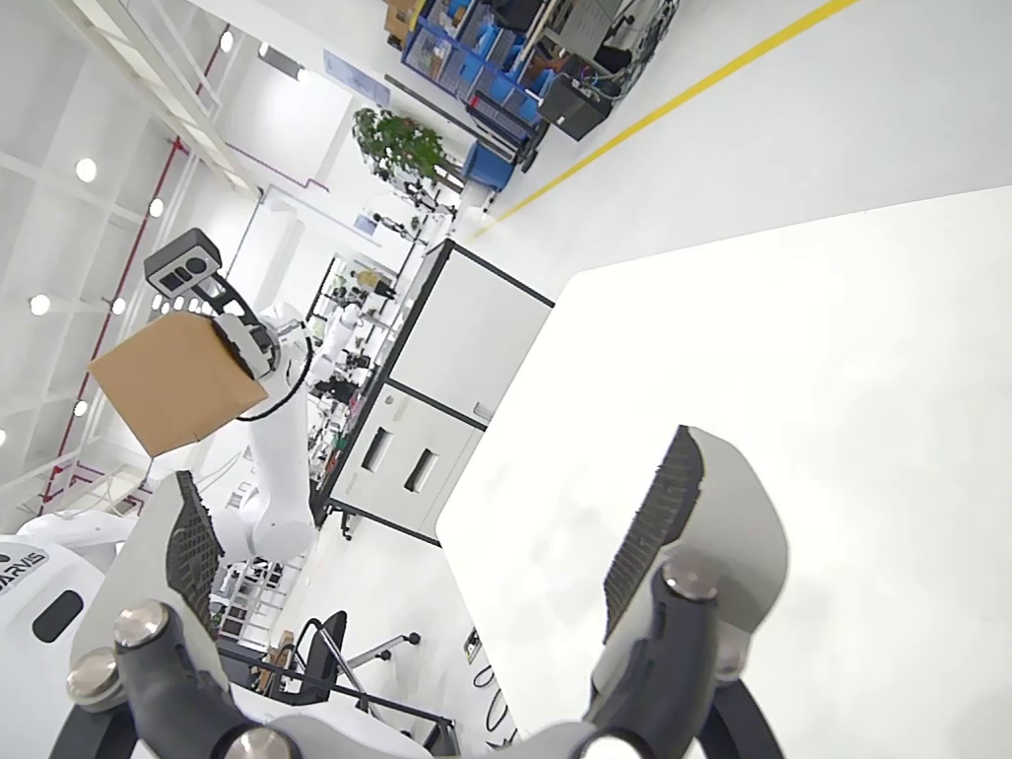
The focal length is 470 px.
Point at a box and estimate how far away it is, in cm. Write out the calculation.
Position in the image: (173, 382)
Edge pixels: (143, 328), (211, 433)
Size in pixels = √((211 − 143)² + (433 − 328)²) = 125 px
True size ≈ 8.5 cm
Depth = focal length × true size ÷ size in pixels = 470 × 8.5 ÷ 125 = 32.0 cm
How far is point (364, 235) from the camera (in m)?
6.099
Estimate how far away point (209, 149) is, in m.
5.391
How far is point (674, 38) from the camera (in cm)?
295.7
